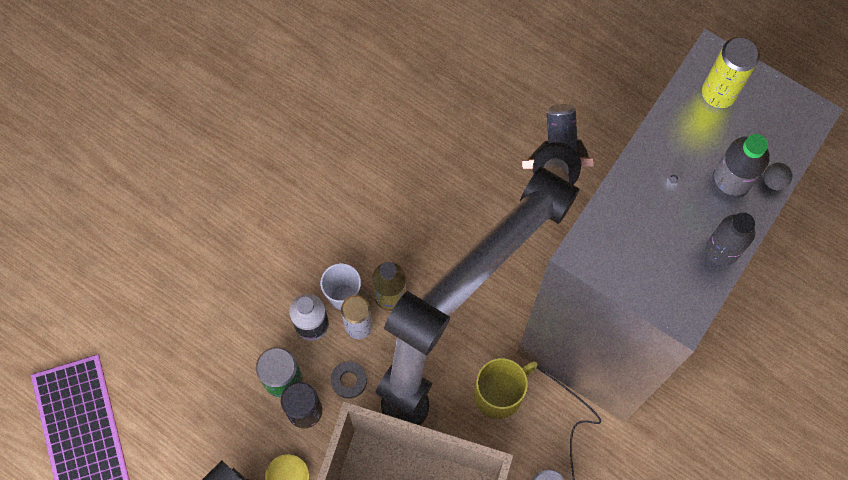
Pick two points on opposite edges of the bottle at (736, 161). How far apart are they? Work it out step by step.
Actual span ≈ 5.4 cm
Edges: (725, 153), (757, 177)
Span in pixels = √((757 - 725)² + (177 - 153)²) = 40 px
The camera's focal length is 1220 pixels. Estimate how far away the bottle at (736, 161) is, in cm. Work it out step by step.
Depth = focal length · actual span / span in pixels = 1220 · 5.4 / 40 = 164.7 cm
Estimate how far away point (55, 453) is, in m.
2.249
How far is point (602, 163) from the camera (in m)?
2.441
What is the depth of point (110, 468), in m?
2.241
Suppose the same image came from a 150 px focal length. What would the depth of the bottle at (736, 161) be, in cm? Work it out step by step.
Depth = focal length · actual span / span in pixels = 150 · 5.4 / 40 = 20.2 cm
